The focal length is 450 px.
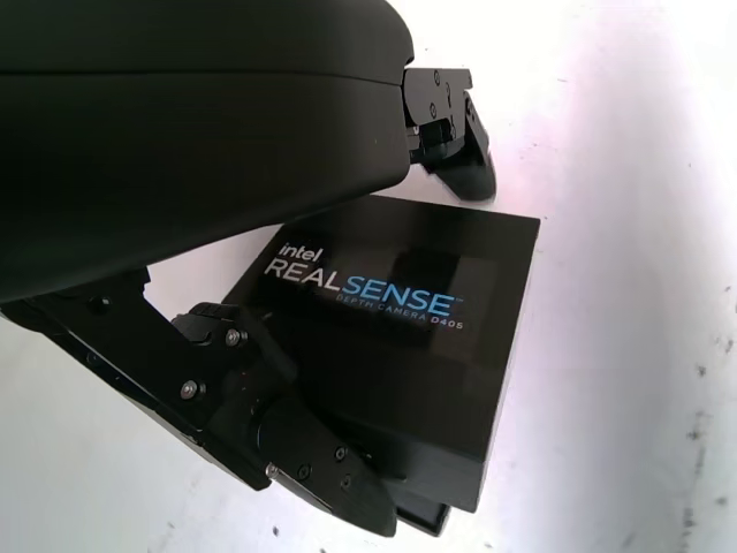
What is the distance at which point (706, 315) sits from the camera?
23.1 cm

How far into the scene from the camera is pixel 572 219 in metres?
0.24

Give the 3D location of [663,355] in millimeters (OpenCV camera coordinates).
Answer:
(150, 42, 227)

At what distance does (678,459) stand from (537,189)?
15.0cm

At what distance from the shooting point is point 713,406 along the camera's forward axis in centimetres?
22.1

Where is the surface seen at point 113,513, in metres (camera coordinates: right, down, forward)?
(-0.116, 0.110, 0.204)

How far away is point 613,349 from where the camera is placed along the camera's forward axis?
0.750 ft

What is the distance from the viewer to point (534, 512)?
0.21 metres

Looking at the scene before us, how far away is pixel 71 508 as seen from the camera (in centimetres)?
20.5

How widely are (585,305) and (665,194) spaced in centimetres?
7.8

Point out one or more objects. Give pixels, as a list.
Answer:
- lid (402, 334)

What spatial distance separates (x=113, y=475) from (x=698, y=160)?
1.119ft

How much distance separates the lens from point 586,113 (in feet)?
0.84

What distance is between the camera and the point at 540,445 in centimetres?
21.9

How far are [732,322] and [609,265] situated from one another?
0.07 m
